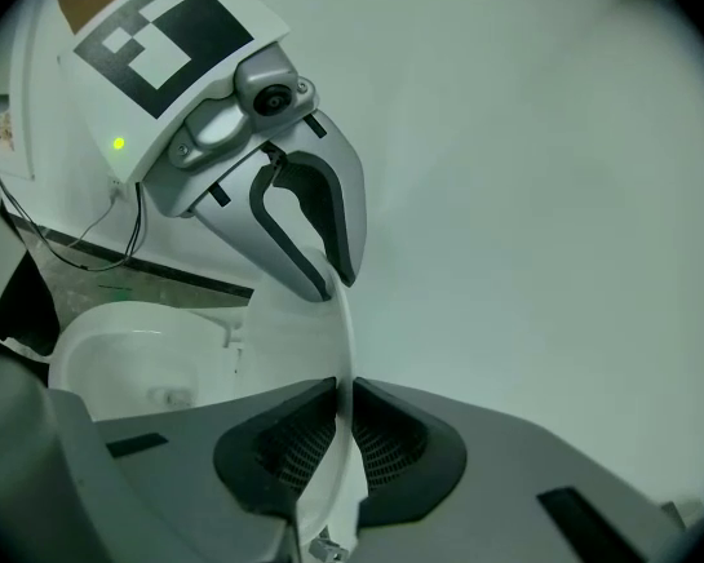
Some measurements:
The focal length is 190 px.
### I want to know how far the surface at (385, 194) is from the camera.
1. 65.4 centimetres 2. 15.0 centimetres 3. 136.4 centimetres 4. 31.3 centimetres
1

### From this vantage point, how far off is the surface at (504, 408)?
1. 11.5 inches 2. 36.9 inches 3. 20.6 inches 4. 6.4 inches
1

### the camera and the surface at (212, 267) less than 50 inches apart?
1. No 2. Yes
2

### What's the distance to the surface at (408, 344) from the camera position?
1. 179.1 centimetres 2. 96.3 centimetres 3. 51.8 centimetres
3

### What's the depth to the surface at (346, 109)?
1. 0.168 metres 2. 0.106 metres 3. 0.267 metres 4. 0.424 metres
4

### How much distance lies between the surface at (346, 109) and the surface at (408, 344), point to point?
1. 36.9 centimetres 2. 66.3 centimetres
2

